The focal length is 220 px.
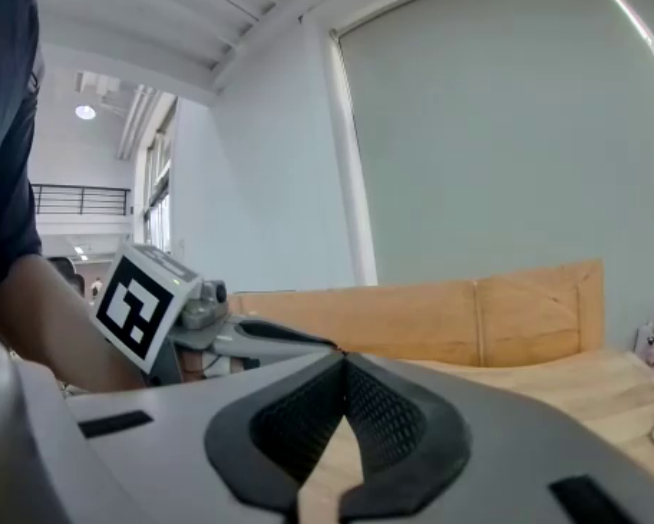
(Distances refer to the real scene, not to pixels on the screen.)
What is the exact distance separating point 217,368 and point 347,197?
0.865 metres

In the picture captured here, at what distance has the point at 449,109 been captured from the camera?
0.752 metres

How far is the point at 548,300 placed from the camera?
1.463 ft

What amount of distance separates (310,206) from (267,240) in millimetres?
366

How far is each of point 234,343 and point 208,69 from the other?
2.490 meters

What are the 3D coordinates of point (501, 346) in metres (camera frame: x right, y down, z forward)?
(0.535, 0.275, 0.531)

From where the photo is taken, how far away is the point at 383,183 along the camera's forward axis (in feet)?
3.189

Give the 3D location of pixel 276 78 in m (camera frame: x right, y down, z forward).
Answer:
(-0.361, -1.178, 1.137)

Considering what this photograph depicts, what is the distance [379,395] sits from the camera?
0.273 ft

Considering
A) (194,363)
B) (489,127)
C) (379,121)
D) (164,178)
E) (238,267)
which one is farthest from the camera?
(164,178)

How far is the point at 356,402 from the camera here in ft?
0.317

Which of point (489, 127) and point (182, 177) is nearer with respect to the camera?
point (489, 127)

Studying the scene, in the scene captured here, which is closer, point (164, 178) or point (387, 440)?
point (387, 440)

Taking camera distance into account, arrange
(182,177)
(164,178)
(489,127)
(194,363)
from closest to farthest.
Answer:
(194,363) < (489,127) < (182,177) < (164,178)

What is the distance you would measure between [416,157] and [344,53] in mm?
890

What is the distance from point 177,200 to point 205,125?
0.912m

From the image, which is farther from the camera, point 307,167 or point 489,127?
point 307,167

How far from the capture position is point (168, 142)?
3.876 metres

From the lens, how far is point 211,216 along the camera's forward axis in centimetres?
164.5

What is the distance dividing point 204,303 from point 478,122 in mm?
1105

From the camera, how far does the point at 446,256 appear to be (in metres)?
0.839

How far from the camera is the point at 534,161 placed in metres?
0.588

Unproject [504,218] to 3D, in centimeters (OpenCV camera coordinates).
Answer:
(70.4, -16.8, 69.1)
